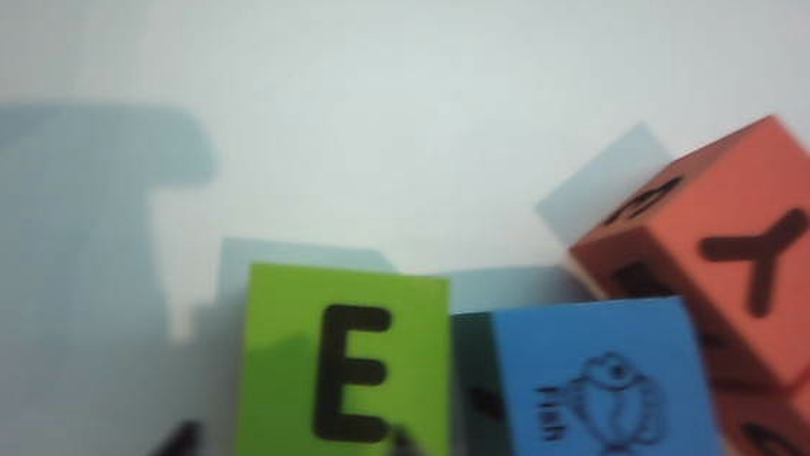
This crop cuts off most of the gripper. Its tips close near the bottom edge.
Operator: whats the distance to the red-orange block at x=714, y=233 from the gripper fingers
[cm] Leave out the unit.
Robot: 12.7
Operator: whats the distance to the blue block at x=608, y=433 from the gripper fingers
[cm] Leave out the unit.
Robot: 9.4
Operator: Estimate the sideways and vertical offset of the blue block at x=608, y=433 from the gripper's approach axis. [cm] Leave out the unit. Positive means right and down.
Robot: (6.8, 4.7)
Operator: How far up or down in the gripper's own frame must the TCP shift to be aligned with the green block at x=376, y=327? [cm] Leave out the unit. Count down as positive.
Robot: 2.7
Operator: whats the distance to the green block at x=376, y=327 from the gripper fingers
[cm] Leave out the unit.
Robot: 6.4
